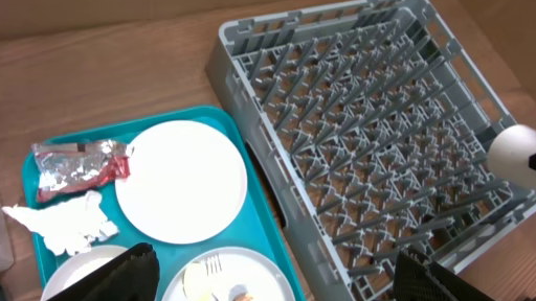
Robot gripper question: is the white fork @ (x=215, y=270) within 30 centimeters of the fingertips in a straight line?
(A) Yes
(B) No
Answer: B
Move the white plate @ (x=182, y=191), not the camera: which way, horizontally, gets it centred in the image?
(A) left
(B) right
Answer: B
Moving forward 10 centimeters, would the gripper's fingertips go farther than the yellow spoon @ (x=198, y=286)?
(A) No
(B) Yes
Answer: A
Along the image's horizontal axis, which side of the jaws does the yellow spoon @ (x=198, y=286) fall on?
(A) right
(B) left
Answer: B
